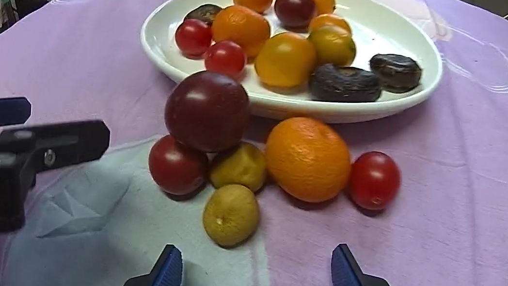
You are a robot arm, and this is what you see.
In actual dimensions, is the yellow-green fruit at x=230, y=216 or the orange at x=308, y=159 shorter in length?
=> the yellow-green fruit
From the camera's view, does the yellow-green fruit at x=230, y=216 sit to the right or to the left of the cloth at x=504, y=221?
=> left
Which horizontal direction in the frame leads the yellow-green fruit at x=230, y=216 to the orange at x=308, y=159?
=> right
Pretend the robot grabs the red tomato at x=375, y=177 and brings it to the yellow-green fruit at x=230, y=216. Does the gripper carry it left or right in the frame?
=> left
Taking the orange at x=308, y=159 as the starting point, is the cloth at x=504, y=221 up or down in the frame?
=> down
